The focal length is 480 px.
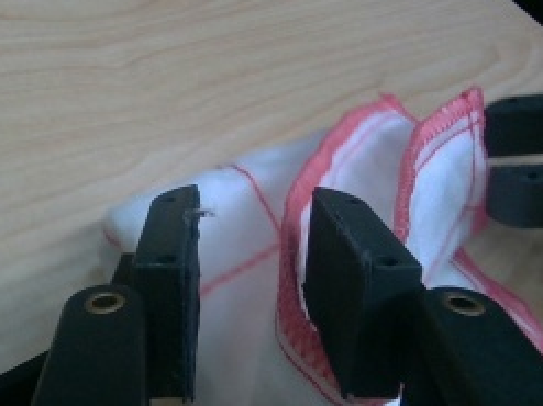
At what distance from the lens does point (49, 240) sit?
5.84 inches

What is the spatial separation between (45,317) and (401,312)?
4.15 inches

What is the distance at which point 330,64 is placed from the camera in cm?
27.0

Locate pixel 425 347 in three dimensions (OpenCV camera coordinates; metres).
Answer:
(0.021, 0.021, 0.070)

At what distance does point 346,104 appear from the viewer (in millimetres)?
255

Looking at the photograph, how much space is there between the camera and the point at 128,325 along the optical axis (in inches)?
2.55

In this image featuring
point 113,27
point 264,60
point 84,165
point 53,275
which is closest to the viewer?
point 53,275

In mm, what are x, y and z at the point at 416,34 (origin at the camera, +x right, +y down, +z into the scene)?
(94, -112, 331)

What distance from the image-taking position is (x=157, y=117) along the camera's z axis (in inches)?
7.77

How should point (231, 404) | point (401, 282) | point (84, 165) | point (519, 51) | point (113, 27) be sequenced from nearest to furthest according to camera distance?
1. point (401, 282)
2. point (231, 404)
3. point (84, 165)
4. point (113, 27)
5. point (519, 51)

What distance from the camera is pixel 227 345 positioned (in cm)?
11.9

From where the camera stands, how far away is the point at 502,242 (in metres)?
0.239

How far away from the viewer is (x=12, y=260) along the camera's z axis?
14.0cm

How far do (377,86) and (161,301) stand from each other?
0.229 m

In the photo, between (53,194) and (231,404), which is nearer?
(231,404)

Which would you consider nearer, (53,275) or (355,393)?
(355,393)

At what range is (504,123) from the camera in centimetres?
19.1

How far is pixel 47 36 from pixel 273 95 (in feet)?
0.351

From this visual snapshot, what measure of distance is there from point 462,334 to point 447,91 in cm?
26.2

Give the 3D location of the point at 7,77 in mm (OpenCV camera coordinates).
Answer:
(-104, -50, 178)

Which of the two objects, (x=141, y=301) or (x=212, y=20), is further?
(x=212, y=20)

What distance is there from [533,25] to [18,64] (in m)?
0.398
